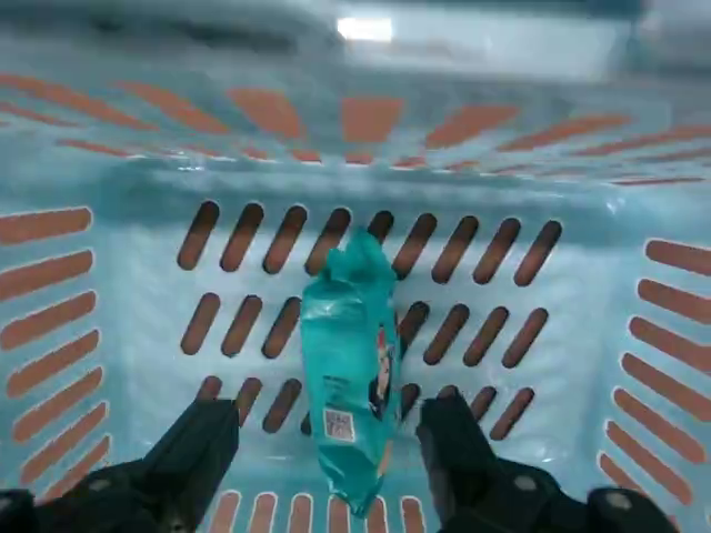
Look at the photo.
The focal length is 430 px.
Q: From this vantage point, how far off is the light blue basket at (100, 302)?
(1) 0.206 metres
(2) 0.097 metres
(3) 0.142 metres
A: 1
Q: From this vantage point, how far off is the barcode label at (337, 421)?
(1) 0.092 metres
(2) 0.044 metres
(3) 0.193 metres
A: 3
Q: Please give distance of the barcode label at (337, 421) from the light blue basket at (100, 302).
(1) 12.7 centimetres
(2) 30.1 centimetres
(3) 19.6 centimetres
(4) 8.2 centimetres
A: 1
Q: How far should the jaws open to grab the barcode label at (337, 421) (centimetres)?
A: 1.3 centimetres
